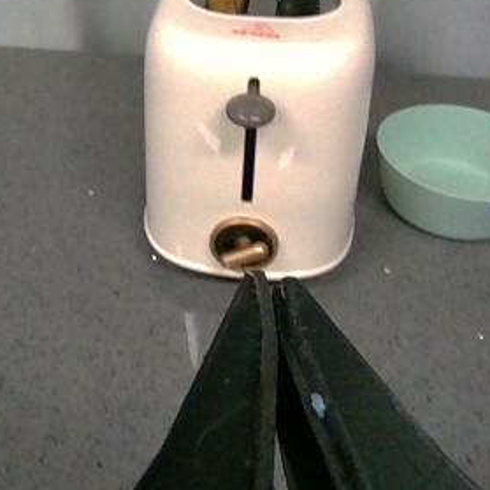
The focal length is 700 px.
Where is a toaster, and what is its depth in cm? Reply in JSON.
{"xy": [257, 93], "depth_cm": 33.6}
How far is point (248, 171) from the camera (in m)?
0.37
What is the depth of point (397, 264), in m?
0.45
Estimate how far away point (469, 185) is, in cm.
52.3
